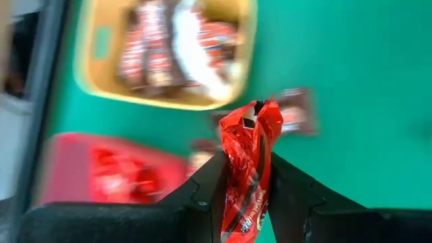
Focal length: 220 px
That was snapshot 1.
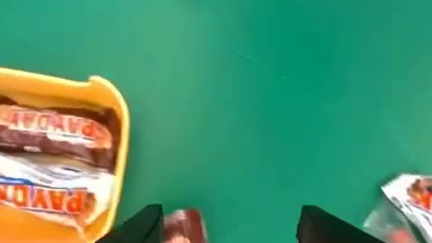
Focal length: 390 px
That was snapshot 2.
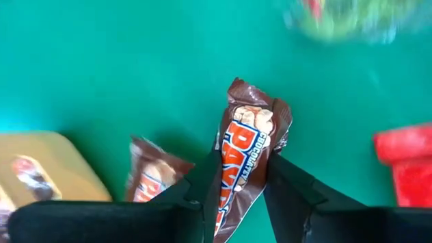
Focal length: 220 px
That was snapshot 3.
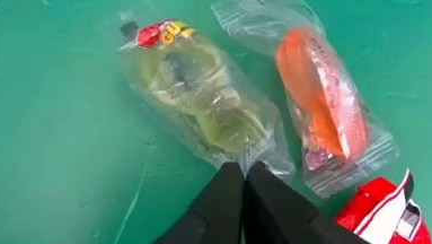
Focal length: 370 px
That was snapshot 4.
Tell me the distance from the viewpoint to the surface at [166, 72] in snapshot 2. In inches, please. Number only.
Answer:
11.2
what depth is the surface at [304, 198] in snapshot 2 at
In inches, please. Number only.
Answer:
11.2
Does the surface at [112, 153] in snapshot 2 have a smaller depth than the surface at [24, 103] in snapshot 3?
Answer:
No.
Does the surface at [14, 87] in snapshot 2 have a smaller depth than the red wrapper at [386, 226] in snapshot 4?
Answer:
No.
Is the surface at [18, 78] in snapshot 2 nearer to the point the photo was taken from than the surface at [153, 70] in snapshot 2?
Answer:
Yes.
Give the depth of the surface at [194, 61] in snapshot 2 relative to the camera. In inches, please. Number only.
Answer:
11.4
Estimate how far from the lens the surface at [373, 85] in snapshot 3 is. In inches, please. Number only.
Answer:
4.1
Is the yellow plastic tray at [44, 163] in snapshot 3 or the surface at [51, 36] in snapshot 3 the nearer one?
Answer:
yellow plastic tray at [44, 163] in snapshot 3
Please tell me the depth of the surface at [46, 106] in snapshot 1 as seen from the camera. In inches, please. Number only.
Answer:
11.4
